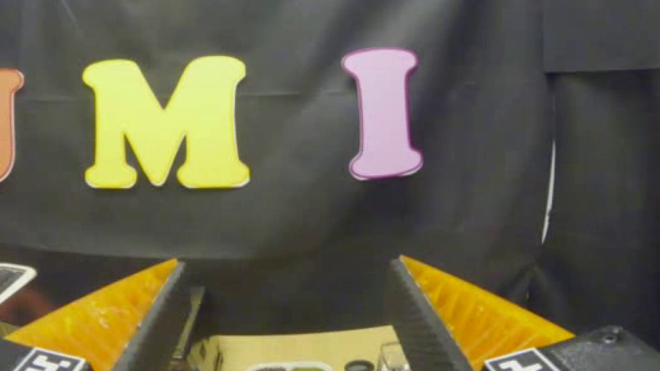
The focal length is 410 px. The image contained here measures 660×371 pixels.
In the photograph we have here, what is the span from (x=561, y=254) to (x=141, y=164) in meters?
0.997

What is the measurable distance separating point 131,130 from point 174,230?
26.3 centimetres

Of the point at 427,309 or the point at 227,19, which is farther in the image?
the point at 227,19

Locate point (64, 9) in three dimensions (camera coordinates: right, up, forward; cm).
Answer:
(-59.4, 42.1, 68.5)

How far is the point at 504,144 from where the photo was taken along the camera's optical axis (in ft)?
2.906

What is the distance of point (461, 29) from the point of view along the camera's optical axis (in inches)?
32.14

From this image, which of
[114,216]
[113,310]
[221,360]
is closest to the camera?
[113,310]

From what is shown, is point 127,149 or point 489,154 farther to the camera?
point 489,154

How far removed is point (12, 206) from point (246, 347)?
2.104 ft

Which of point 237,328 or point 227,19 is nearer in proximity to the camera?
point 227,19

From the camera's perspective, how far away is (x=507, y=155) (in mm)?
891

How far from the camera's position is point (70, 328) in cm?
9.4

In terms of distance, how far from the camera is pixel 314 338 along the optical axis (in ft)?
2.750

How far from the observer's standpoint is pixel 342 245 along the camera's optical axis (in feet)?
2.943

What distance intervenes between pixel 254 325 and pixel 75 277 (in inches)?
17.03

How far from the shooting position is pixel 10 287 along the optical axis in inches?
24.46

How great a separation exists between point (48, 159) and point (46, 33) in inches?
12.92

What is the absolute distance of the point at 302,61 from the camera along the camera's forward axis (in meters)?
0.812

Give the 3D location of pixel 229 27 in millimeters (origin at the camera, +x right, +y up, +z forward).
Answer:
(-212, 377, 781)

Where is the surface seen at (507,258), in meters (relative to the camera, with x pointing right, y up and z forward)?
(0.442, -0.229, 0.950)

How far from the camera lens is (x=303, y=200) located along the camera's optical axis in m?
0.861

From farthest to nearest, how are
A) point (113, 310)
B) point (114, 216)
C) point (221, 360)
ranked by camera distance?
point (114, 216), point (221, 360), point (113, 310)

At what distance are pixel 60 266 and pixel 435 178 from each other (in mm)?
893
